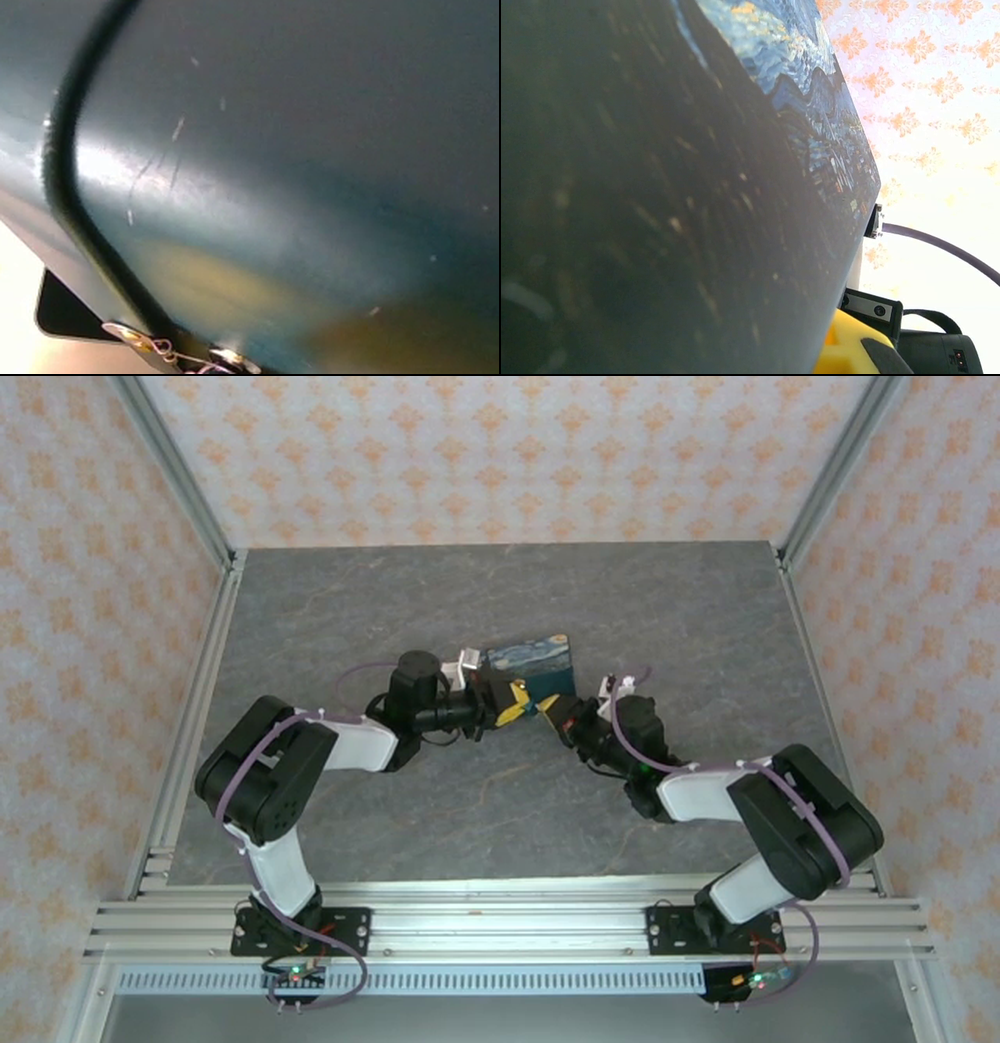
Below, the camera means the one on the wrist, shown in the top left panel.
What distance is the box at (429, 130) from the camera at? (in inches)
Approximately 2.1 inches

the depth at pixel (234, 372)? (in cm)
Approximately 11.3 centimeters

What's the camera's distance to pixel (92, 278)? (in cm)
Approximately 8.3 centimeters

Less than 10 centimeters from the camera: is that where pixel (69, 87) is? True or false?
True

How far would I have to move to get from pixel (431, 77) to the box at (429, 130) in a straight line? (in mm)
Approximately 6 millimeters

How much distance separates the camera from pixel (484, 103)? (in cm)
Approximately 5.4 centimeters

